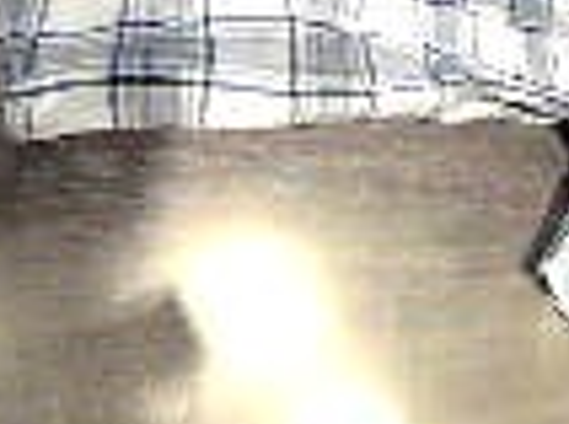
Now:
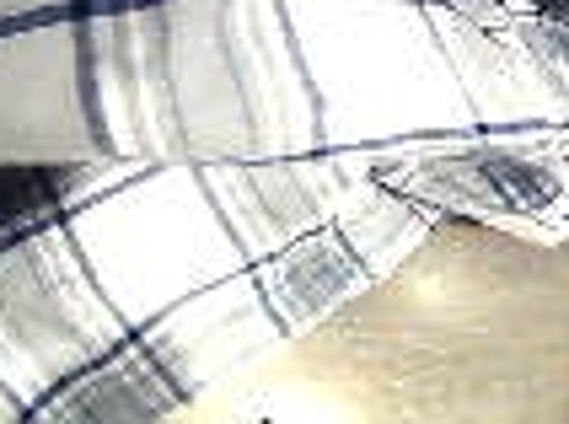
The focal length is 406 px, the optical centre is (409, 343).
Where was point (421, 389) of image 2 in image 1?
[450, 301]
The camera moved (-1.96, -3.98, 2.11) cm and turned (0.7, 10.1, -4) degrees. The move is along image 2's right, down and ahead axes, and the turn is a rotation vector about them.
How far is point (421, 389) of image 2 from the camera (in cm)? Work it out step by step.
In image 1: (450, 301)
Lens distortion: small
Corrected for the turn = (450, 301) rotated by (-0.7, -10.1, 4) degrees = (381, 307)
Parallax in y = 307 − 389 = -82 px
Pixels from centre = 307 − 343 = -36 px
Depth = (focal length × move down − pixels from centre × move ahead) / parallax = (406 × (-3.98) − (-36) × 2.11) / (-82) = (-1615.88 − (-75.96)) / (-82) = -1539.92 / (-82) = 18.8 cm
